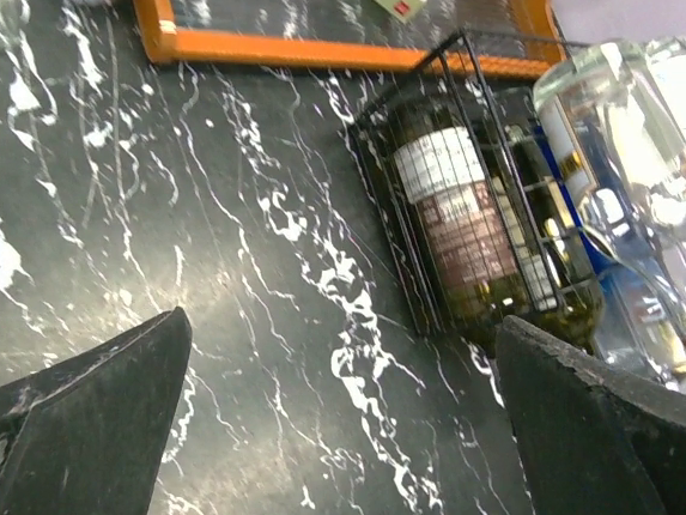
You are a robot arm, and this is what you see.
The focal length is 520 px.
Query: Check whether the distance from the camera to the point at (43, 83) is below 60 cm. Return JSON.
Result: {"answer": true}
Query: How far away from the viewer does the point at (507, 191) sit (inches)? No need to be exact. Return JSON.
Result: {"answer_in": 17}
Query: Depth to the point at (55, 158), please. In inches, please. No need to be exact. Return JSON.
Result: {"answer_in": 13}
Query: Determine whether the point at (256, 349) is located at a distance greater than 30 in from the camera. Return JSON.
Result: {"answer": false}
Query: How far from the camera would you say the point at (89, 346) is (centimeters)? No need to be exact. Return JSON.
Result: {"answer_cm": 31}
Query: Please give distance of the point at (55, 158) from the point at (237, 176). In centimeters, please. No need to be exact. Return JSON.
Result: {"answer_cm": 12}
